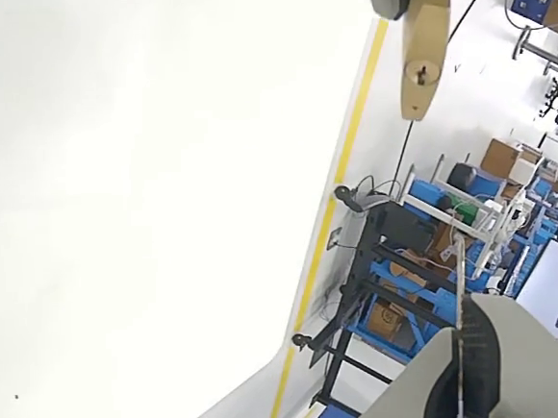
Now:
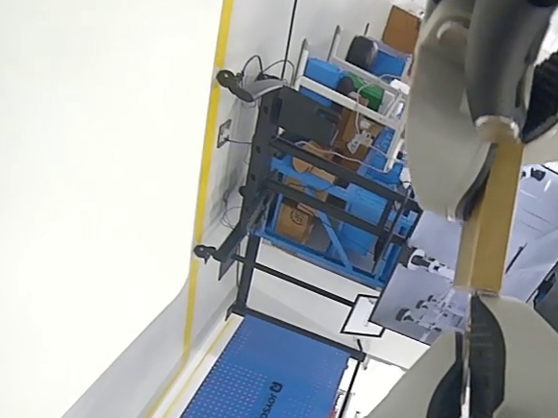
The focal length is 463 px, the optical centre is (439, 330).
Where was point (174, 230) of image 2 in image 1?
[273, 300]
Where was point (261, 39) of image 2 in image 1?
[375, 163]
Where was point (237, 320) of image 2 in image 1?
[319, 408]
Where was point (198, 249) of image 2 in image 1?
[296, 337]
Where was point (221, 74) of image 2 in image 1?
[339, 189]
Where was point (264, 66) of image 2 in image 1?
[375, 184]
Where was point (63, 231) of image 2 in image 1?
[194, 284]
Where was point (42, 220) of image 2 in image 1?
[180, 271]
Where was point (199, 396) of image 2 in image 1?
out of view
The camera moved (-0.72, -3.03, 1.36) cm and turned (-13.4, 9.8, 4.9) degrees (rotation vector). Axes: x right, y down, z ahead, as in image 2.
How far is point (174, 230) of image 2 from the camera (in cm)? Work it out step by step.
In image 1: (273, 300)
Lens distortion: too large to triangulate
Estimated depth ≈ 47.3 cm
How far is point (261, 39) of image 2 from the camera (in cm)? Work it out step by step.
In image 1: (375, 163)
Lens distortion: too large to triangulate
Estimated depth ≈ 208.5 cm
